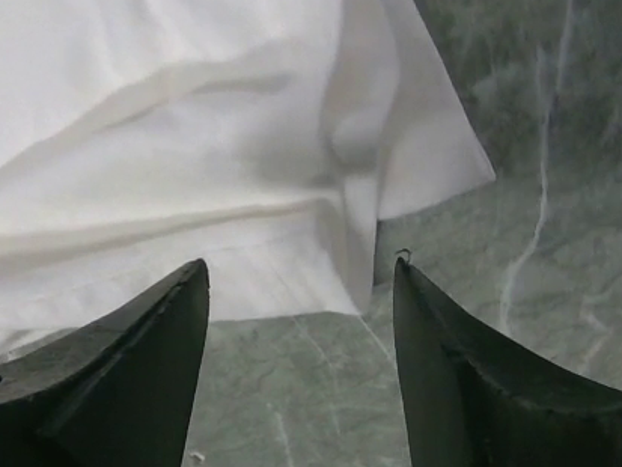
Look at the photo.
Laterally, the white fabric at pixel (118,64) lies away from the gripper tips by 5.6 cm left.
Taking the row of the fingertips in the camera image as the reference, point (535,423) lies below it.
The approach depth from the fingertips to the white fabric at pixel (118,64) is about 6.6 cm.
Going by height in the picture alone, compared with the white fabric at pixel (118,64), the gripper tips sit lower.
